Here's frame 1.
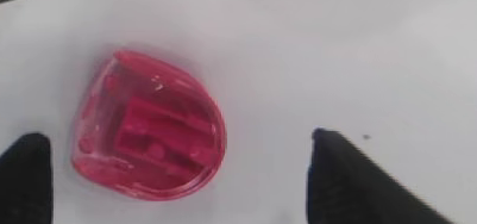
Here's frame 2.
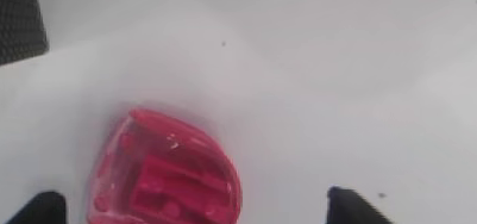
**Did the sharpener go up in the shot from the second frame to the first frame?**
Yes.

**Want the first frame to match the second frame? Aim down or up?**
Up.

